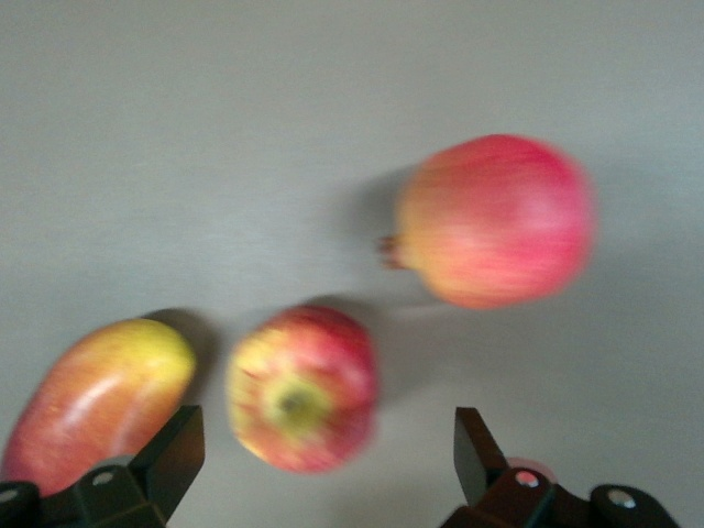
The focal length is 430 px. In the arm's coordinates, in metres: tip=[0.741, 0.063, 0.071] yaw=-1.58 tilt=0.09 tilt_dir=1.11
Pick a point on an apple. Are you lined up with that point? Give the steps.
Apple: at (301, 403)
Spot straight below the gripper: (331, 421)
Error right in the picture ≈ -0.012 m
Error up in the picture ≈ 0.007 m
Picture right, in the arm's axes = (cos(yaw), sin(yaw)) = (cos(-1.58), sin(-1.58)) = (-0.009, -1.000)
Picture up, in the arm's axes = (-sin(yaw), cos(yaw)) = (1.000, -0.009)
Move = error right × picture right + error up × picture up = -0.012 × (-0.009, -1.000) + 0.007 × (1.000, -0.009) = (0.007, 0.012) m
Target = tip + move = (0.741, 0.063) + (0.007, 0.012) = (0.748, 0.075) m
Distance to move = √(0.007² + 0.012²) = 0.014 m
Lined up (within 0.02 m)? 0.014 < 0.02, so yes
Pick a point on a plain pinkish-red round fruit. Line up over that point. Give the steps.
Plain pinkish-red round fruit: at (496, 221)
Spot straight below the gripper: (331, 421)
Error right in the picture ≈ 0.062 m
Error up in the picture ≈ 0.079 m
Picture right, in the arm's axes = (cos(yaw), sin(yaw)) = (cos(-1.58), sin(-1.58)) = (-0.009, -1.000)
Picture up, in the arm's axes = (-sin(yaw), cos(yaw)) = (1.000, -0.009)
Move = error right × picture right + error up × picture up = 0.062 × (-0.009, -1.000) + 0.079 × (1.000, -0.009) = (0.078, -0.063) m
Target = tip + move = (0.741, 0.063) + (0.078, -0.063) = (0.819, 0.000) m
Distance to move = √(0.078² + (-0.063)²) = 0.100 m
Lined up before moving (within 0.02 m)? 0.100 ≥ 0.02, so no
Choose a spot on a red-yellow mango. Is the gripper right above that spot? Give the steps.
Red-yellow mango: at (99, 403)
Spot straight below the gripper: (331, 421)
Error right in the picture ≈ -0.109 m
Error up in the picture ≈ 0.000 m
Picture right, in the arm's axes = (cos(yaw), sin(yaw)) = (cos(-1.58), sin(-1.58)) = (-0.009, -1.000)
Picture up, in the arm's axes = (-sin(yaw), cos(yaw)) = (1.000, -0.009)
Move = error right × picture right + error up × picture up = -0.109 × (-0.009, -1.000) + 0.000 × (1.000, -0.009) = (0.001, 0.109) m
Target = tip + move = (0.741, 0.063) + (0.001, 0.109) = (0.742, 0.172) m
Distance to move = √(0.001² + 0.109²) = 0.109 m
Lined up (within 0.02 m)? 0.109 ≥ 0.02, so no
